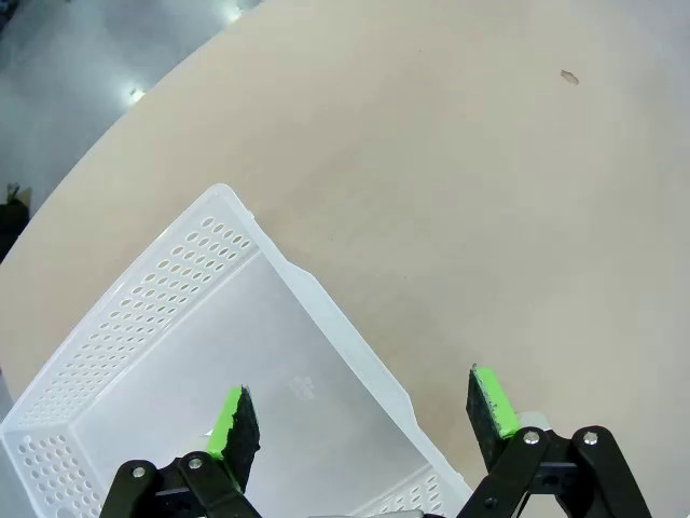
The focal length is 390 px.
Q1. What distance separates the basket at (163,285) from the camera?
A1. About 0.221 m from the camera.

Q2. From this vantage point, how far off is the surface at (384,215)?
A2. Looks like 0.249 m.

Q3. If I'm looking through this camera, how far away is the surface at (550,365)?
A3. It's 0.219 m away.

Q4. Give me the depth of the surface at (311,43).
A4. Somewhere near 0.278 m.

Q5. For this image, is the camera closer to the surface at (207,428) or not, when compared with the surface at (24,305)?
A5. yes

